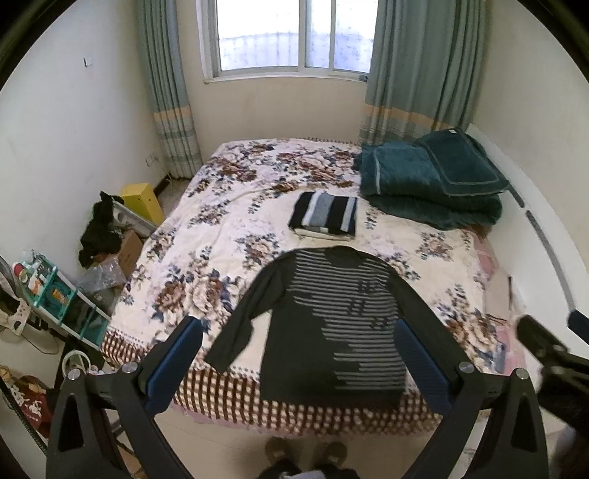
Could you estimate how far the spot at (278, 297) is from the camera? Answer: 31.4in
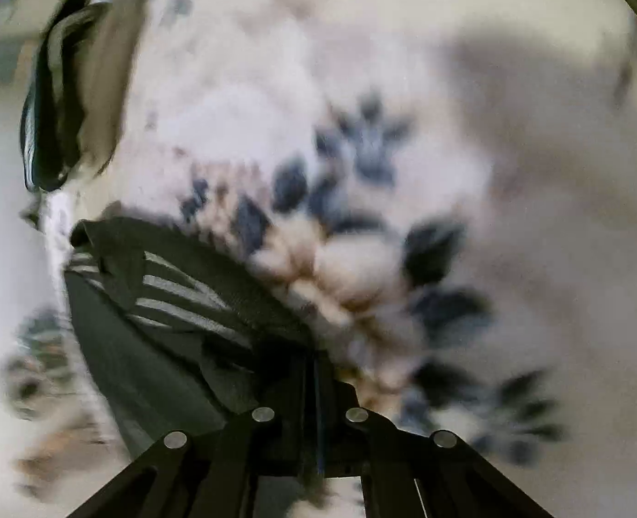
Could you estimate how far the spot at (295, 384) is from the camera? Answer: 3.5in
